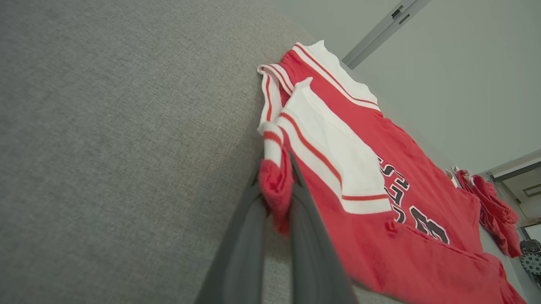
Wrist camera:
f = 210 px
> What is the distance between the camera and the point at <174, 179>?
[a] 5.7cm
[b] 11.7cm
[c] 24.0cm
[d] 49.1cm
b
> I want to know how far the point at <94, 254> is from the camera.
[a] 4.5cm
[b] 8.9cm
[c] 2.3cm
b
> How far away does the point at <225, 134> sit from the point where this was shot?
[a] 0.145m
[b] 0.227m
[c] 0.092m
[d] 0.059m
a
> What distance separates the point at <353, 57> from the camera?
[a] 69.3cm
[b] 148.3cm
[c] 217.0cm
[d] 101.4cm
a
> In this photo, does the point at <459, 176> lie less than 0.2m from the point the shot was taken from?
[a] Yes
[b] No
b
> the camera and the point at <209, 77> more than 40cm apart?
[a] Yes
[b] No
b
